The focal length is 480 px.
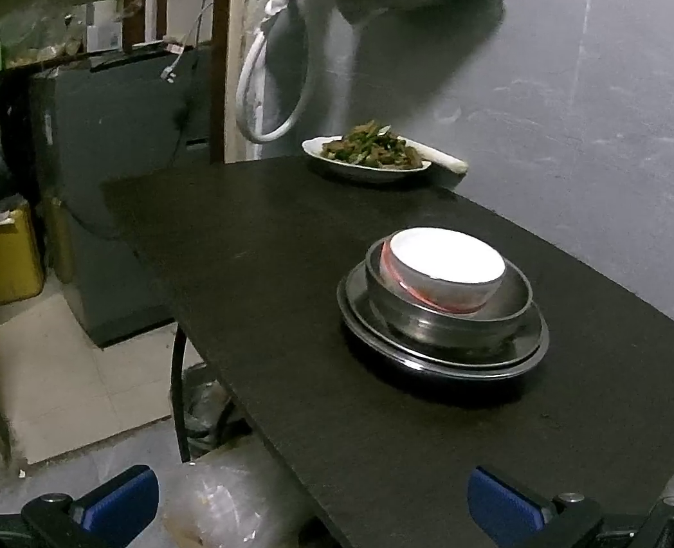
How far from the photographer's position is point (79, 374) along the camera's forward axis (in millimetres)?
1272

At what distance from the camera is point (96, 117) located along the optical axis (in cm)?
106.0

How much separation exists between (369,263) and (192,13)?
1.616 metres

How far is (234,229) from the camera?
500mm

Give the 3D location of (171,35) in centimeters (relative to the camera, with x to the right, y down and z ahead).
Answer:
(-64.9, -100.7, 172.6)

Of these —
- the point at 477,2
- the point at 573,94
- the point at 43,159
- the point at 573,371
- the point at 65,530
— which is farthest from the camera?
the point at 43,159

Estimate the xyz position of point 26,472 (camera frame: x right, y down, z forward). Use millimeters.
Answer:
(-776, 463, 943)

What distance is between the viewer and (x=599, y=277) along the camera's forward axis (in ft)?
1.713

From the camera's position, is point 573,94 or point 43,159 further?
point 43,159

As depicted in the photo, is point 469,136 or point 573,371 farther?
point 469,136

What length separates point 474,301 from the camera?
0.314 metres

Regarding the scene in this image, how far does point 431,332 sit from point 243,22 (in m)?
0.810

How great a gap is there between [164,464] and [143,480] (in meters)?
1.078

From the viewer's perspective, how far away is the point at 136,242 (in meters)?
0.460

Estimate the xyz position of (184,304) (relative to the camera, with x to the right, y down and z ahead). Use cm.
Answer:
(-12.1, 2.2, 37.0)

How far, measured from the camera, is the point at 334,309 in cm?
38.8

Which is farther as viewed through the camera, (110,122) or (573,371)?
(110,122)

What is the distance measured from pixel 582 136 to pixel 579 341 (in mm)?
283

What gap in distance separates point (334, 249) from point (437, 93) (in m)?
0.372

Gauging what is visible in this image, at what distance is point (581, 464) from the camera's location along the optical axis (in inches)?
10.38

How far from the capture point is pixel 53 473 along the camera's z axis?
3.156ft

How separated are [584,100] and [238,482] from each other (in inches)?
27.31

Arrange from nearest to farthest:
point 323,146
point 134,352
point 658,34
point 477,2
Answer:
1. point 658,34
2. point 477,2
3. point 323,146
4. point 134,352
